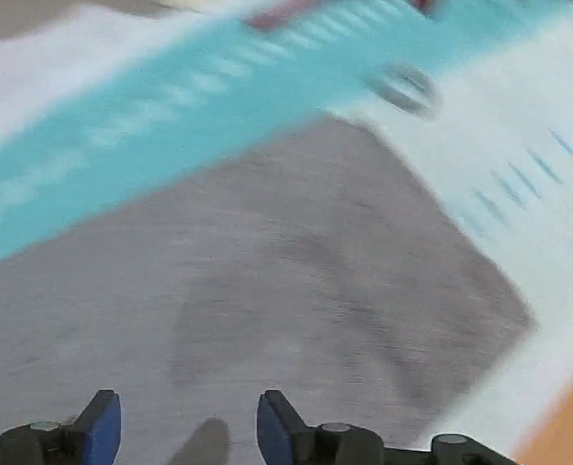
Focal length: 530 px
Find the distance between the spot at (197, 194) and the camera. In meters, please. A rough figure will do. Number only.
0.25

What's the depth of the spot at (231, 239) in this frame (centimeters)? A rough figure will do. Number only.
24

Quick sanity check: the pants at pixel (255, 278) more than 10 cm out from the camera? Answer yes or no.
yes

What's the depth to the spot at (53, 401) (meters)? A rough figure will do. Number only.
0.19

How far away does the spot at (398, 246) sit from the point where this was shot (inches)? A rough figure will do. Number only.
10

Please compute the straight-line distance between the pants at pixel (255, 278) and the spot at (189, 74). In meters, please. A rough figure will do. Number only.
0.13

